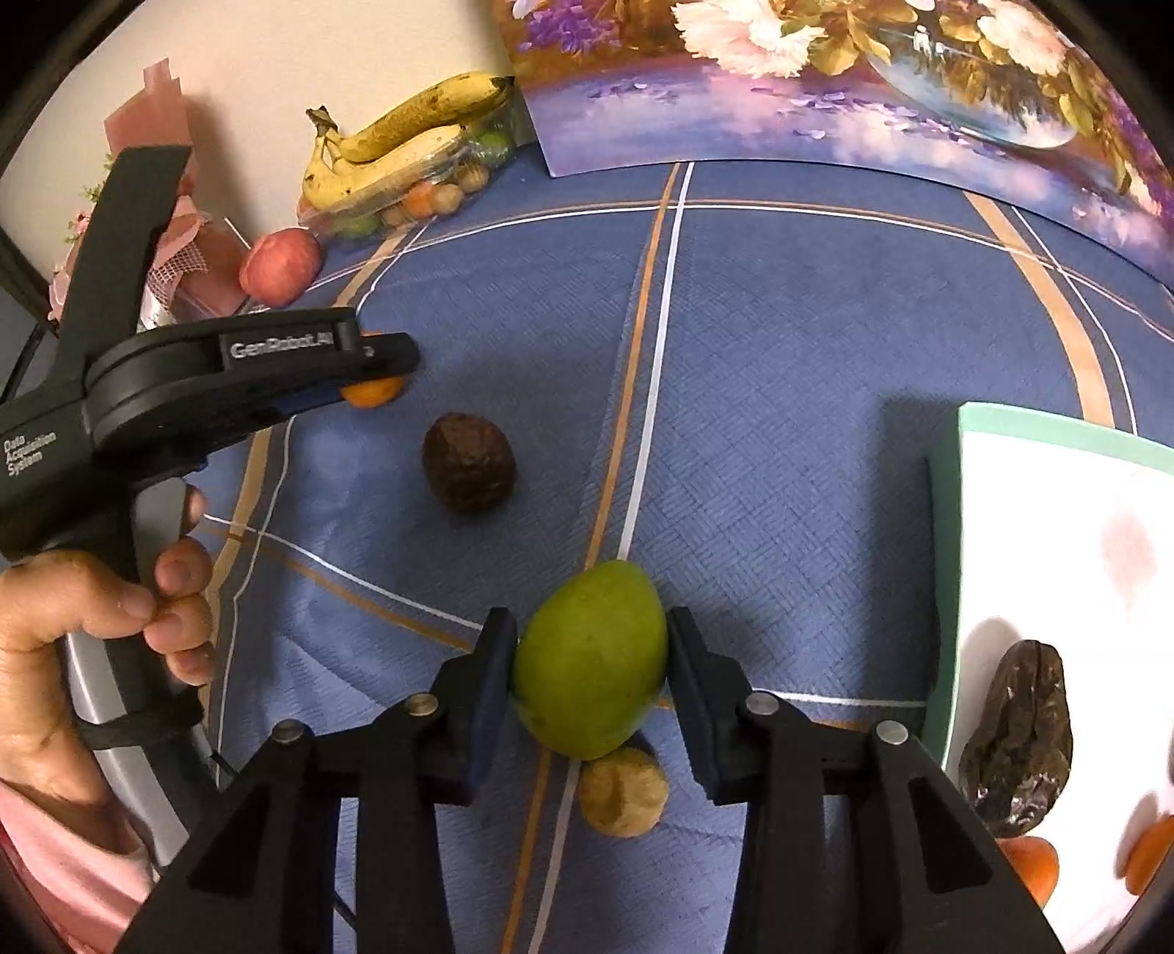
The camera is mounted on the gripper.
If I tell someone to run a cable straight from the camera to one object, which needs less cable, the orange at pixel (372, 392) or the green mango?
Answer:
the green mango
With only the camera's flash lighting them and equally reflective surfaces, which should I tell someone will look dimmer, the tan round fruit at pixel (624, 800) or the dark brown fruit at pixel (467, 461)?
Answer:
the dark brown fruit
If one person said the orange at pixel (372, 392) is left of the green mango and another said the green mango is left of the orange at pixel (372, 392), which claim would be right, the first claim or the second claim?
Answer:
the first claim
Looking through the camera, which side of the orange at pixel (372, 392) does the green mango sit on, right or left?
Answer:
right
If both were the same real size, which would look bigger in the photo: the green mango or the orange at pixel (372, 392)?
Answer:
the green mango
